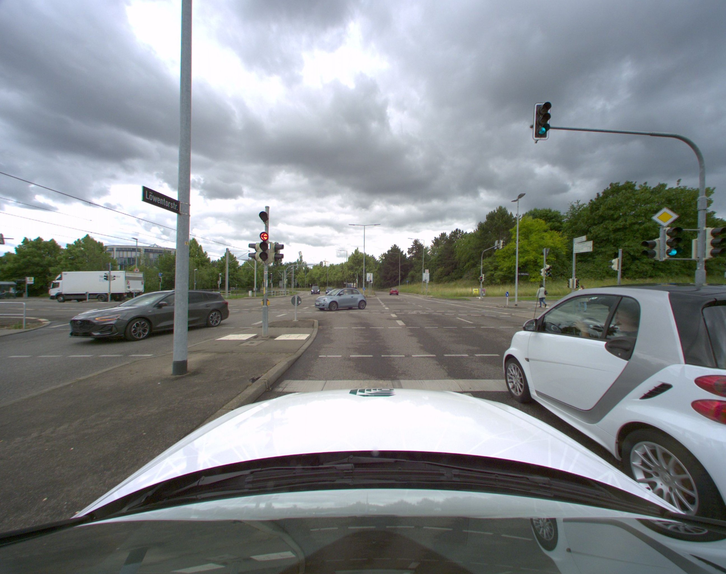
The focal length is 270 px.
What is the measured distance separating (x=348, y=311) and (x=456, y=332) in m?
9.44

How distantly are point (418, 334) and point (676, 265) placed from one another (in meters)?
53.7

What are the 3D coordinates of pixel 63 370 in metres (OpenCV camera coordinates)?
(-5.76, 1.58, 5.13)

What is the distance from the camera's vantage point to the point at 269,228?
821 centimetres

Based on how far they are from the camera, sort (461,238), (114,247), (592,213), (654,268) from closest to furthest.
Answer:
(654,268) < (592,213) < (461,238) < (114,247)

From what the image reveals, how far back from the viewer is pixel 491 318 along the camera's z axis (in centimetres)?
1257

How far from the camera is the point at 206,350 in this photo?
6.46m

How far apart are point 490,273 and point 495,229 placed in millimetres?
9119

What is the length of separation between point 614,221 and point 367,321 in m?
51.7

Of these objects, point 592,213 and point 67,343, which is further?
point 592,213

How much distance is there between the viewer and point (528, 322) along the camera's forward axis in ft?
10.8

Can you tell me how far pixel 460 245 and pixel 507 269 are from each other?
14.9 meters

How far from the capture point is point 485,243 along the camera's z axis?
53656 millimetres

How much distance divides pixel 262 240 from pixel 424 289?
5531 cm

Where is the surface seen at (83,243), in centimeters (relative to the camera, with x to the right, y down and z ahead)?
(-5683, -829, 5420)

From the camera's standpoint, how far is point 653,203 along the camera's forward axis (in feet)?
132

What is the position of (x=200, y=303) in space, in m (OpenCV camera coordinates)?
(-6.19, 0.65, 10.05)

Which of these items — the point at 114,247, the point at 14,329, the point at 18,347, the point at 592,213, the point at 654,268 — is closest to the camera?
the point at 18,347

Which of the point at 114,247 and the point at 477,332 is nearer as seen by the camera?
the point at 477,332

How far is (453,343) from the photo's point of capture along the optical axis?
23.7 feet

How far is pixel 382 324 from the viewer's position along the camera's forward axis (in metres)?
11.0

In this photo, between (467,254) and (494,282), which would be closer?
(494,282)

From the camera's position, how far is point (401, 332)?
9.01m
